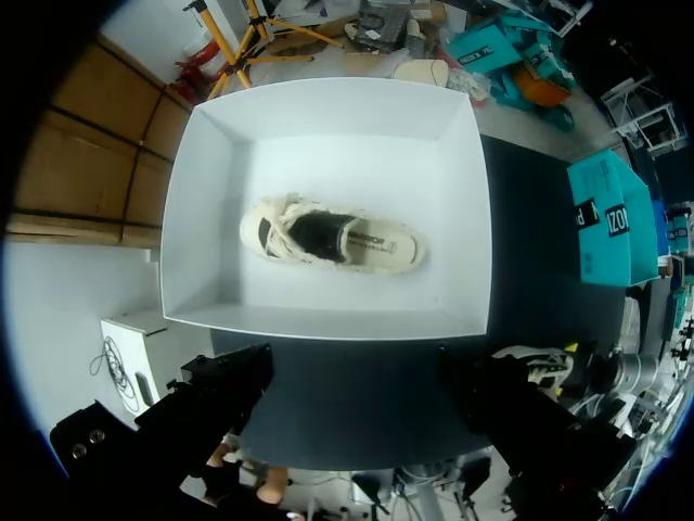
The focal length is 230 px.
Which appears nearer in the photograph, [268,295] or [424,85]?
[424,85]

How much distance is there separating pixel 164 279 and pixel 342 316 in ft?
0.797

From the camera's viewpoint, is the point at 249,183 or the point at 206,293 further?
the point at 249,183

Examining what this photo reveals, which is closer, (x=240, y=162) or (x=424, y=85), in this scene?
(x=424, y=85)

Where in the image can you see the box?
(325, 327)

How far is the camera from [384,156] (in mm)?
342

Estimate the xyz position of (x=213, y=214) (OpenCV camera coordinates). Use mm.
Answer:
(-230, -87, 316)

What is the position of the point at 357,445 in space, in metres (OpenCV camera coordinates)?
(0.006, 0.346, 0.349)

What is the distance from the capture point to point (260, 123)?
292 millimetres

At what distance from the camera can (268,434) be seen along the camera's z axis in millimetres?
351

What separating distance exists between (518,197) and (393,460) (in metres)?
0.589

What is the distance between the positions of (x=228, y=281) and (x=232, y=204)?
0.132m

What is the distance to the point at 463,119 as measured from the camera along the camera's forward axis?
227 millimetres

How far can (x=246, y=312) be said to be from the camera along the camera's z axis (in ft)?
0.967

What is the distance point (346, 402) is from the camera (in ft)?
1.142

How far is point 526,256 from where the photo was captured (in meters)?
0.343

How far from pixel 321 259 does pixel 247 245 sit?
0.394ft

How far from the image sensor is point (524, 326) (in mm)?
343
